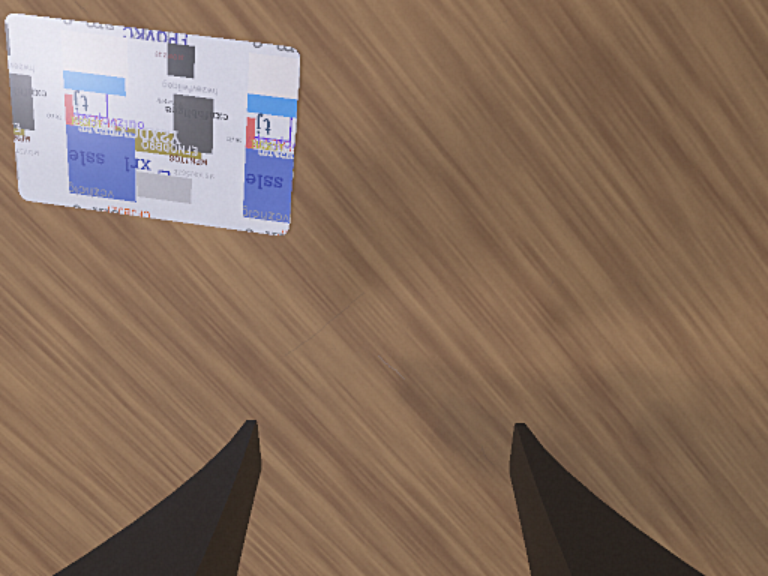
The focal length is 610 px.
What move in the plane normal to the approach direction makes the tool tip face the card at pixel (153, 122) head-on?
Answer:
Left: 0.068 m, then up: 0.067 m
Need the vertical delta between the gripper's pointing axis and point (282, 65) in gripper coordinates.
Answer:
Up: 0.083 m
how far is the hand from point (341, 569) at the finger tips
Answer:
0.099 m
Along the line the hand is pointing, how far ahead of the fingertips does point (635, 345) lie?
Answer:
0.040 m
